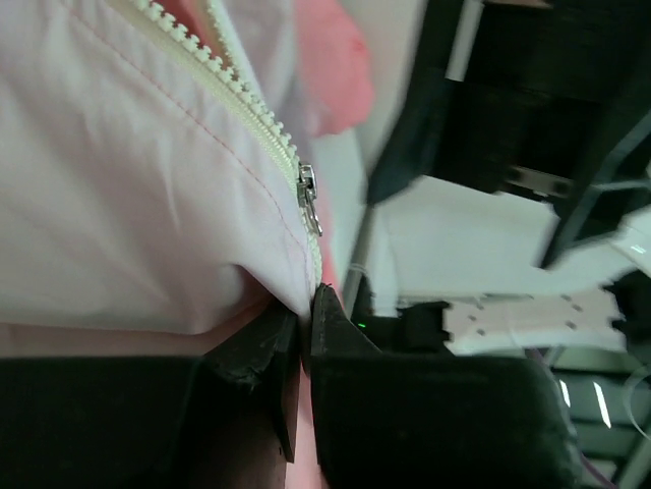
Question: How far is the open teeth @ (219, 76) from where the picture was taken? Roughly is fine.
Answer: Measured from the camera, the open teeth @ (219, 76) is 0.10 meters away.

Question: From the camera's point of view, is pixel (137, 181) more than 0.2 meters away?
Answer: No.

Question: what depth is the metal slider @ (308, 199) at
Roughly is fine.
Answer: The metal slider @ (308, 199) is at a depth of 0.12 meters.

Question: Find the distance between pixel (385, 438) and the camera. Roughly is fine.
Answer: The camera's distance to pixel (385, 438) comes out to 0.03 meters.

